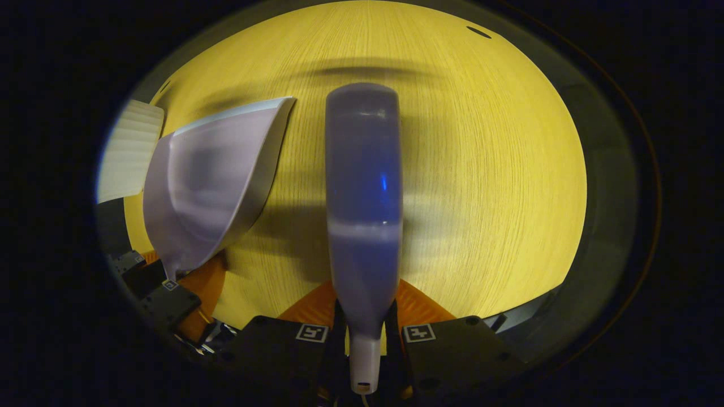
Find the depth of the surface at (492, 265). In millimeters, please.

133

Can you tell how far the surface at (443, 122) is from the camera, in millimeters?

114

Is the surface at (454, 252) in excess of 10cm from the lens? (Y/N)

Y

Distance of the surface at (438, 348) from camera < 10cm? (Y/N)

Y

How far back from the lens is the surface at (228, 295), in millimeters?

169

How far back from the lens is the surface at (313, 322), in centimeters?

7.9

